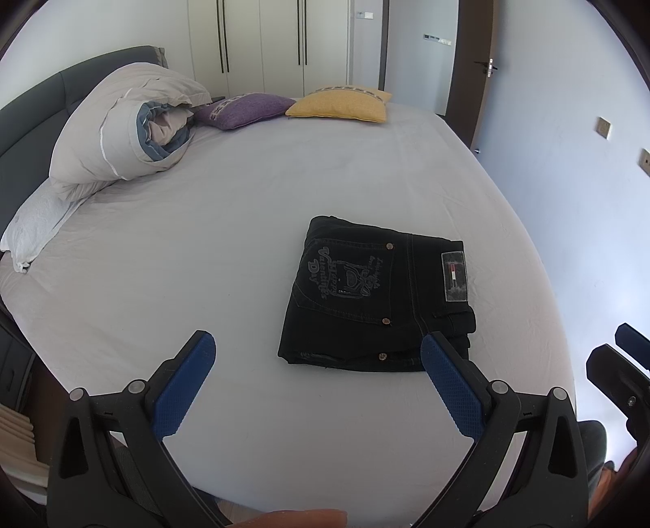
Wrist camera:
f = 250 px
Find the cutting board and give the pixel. There isn't a cutting board in this view.
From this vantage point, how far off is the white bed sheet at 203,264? The camera depth at the white bed sheet at 203,264 is 40.8cm.
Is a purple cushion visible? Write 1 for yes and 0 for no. 1
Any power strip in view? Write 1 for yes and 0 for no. 0
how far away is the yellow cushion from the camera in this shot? From where the picture was taken, the yellow cushion is about 86.5cm away.
